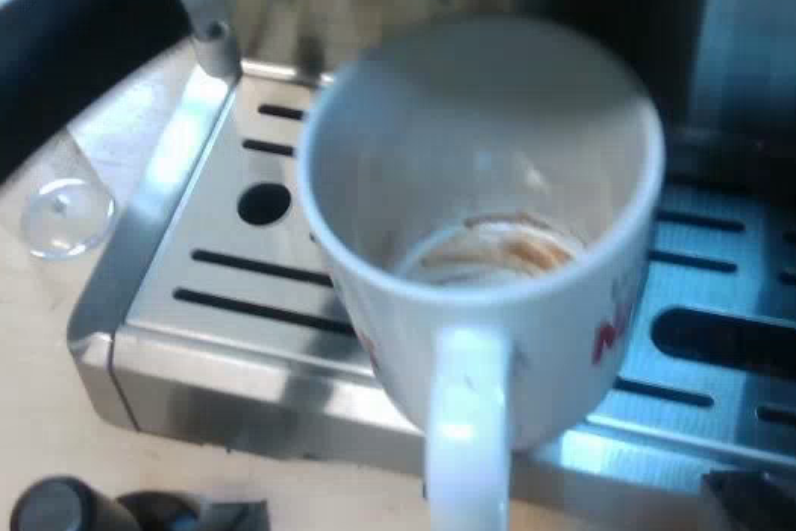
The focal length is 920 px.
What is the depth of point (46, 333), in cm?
36.8
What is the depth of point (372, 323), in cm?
21.6
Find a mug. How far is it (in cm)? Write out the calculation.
Pixel: (507, 126)
Edges: (426, 26), (581, 419)
Size in the image = sqrt((581 - 426)**2 + (419 - 26)**2) = 422 px
True size ~ 11.5 cm
Distance from the camera = focal length * true size / size in the image = 920 * 11.5 / 422 = 25.1 cm
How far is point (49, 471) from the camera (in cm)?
34.2
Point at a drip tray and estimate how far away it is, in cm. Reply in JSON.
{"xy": [783, 357], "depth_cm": 28.2}
